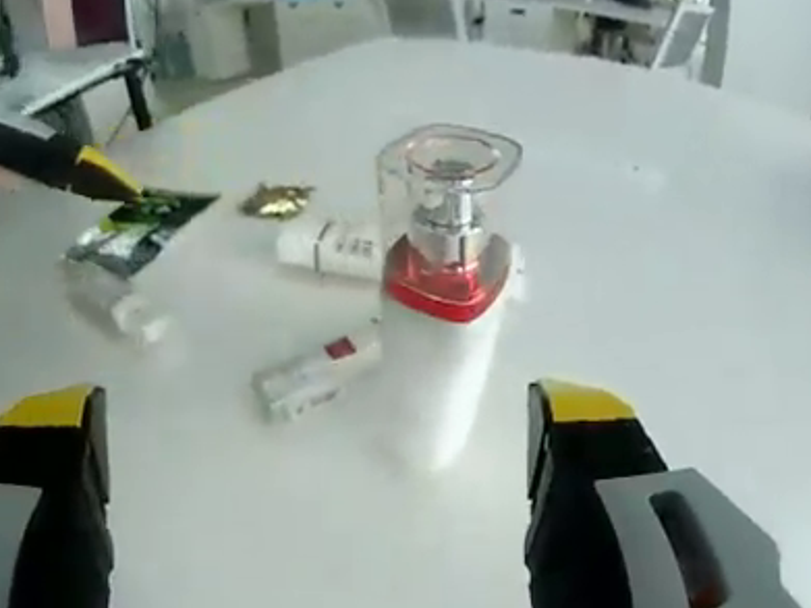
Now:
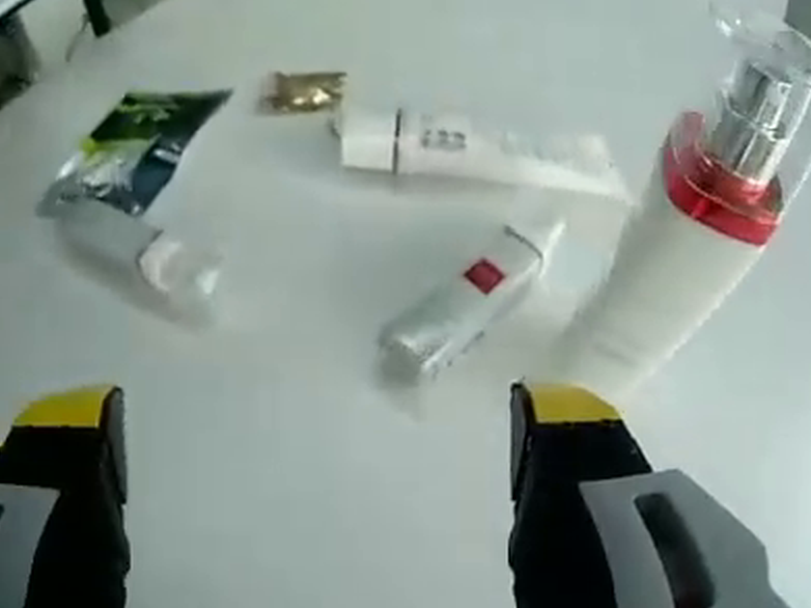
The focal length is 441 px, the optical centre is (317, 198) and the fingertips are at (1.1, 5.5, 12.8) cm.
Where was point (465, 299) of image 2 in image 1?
[317, 364]
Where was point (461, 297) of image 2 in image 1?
[314, 362]
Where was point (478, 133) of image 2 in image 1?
[381, 242]
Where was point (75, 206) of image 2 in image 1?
[80, 265]
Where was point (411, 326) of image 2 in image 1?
[273, 377]
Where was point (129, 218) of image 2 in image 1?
[117, 280]
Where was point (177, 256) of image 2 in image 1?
[139, 309]
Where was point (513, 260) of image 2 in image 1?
[367, 340]
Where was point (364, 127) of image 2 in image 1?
[295, 232]
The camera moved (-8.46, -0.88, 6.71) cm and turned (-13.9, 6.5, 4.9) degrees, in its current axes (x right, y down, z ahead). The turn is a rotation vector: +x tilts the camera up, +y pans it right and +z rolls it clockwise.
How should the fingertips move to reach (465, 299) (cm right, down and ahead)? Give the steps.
Match in image 1: (317, 364)
Lens distortion: small
Without the rotation = (317, 364) rotated by (13.9, -6.5, -4.9) degrees = (277, 252)
Shift in x = 277 - 465 = -188 px
Pixels from centre = 277 - 317 = -40 px
Depth = (focal length × move right - pixels from centre × move ahead) / shift = (441 × (-8.46) - (-40) × 6.71) / (-188) = (-3730.86 - (-268.4)) / (-188) = -3462.46 / (-188) = 18.4 cm
Right of the camera ≈ 6.6 cm
Down from the camera ≈ 4.5 cm
From the fingertips = (right, down, depth) - fingertips = (6.6, 4.5, 18.4) - (1.1, 5.5, 12.8) = (5.5, -1.0, 5.6) cm
Is that point where the fingertips would close? no
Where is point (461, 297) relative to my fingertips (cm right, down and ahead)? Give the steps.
Match in image 1: (314, 362)
Lens distortion: small
Without the rotation = (314, 362) rotated by (13.9, -6.5, -4.9) degrees = (274, 251)
Shift in x = 274 - 461 = -187 px
Pixels from centre = 274 - 317 = -43 px
Depth = (focal length × move right - pixels from centre × move ahead) / shift = (441 × (-8.46) - (-43) × 6.71) / (-187) = (-3730.86 - (-288.53)) / (-187) = -3442.33 / (-187) = 18.4 cm
Right of the camera ≈ 6.4 cm
Down from the camera ≈ 4.4 cm
From the fingertips = (right, down, depth) - fingertips = (6.4, 4.4, 18.4) - (1.1, 5.5, 12.8) = (5.3, -1.1, 5.6) cm
Is that point where the fingertips would close? no
